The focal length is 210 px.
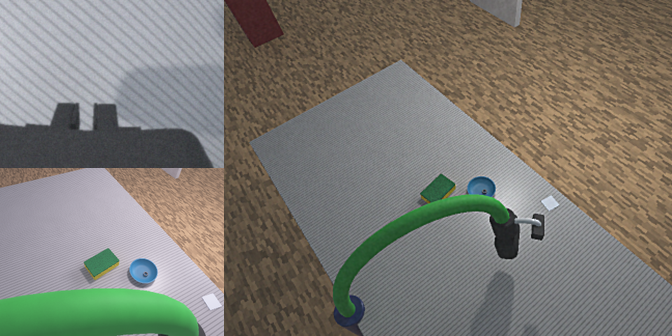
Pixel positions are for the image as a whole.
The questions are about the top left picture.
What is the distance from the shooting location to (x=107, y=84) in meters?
0.24

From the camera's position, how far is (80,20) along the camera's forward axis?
0.732 feet

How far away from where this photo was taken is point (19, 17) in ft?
0.69

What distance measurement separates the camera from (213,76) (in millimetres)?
270

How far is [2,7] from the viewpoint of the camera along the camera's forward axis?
0.667ft

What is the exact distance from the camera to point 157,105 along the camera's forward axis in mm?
261
